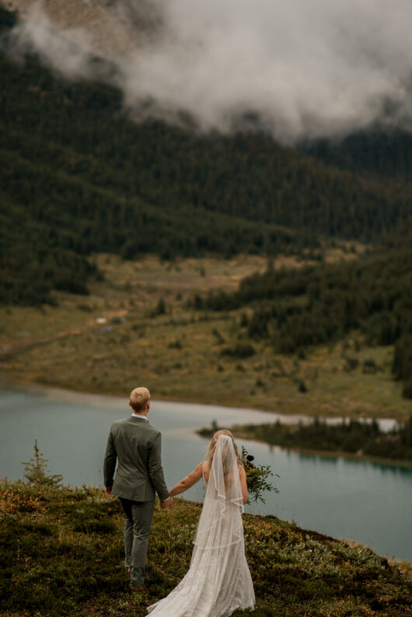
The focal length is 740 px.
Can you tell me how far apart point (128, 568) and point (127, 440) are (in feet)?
11.3

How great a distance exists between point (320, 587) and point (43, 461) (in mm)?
11650

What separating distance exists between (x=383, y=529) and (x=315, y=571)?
1999 inches

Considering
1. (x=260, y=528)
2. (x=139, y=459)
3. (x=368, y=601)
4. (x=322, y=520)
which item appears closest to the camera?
(x=139, y=459)

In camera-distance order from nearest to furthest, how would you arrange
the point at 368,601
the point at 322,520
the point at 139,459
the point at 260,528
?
the point at 139,459 → the point at 368,601 → the point at 260,528 → the point at 322,520

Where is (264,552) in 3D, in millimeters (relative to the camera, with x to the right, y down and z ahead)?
(1579, 6596, 19845)

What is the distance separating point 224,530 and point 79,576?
361 cm

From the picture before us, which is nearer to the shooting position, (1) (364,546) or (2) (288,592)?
(2) (288,592)

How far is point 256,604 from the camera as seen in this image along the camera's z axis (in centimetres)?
1691

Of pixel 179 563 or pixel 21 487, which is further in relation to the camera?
pixel 21 487

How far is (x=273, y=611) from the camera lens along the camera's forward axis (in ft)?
54.2

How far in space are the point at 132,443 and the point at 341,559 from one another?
28.8ft

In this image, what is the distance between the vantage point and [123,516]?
2106cm

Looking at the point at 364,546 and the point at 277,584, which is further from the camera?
the point at 364,546

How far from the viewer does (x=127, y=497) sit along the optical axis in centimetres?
1545

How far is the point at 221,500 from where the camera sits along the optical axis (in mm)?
15802

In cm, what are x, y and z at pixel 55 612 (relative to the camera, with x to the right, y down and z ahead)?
(-311, 632, 1532)

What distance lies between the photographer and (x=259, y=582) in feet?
59.4

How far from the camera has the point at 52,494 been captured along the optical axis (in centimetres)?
2240

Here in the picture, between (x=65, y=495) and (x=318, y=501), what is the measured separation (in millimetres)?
55137

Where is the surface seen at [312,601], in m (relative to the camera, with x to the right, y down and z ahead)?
(2.53, 7.03, 17.59)

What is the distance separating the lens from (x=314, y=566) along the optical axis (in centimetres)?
1968

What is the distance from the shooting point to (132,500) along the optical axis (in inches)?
607
